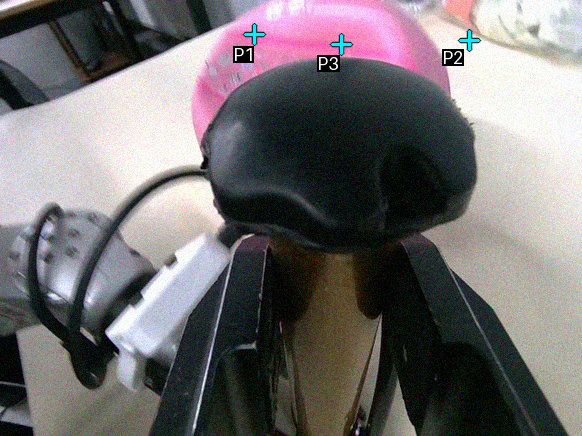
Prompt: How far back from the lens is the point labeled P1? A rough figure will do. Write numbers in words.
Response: twenty-two centimetres

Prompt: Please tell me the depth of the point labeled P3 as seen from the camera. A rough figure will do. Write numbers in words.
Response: nineteen centimetres

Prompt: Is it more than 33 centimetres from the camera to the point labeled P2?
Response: yes

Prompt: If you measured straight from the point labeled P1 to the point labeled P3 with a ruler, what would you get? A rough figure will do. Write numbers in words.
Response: six centimetres

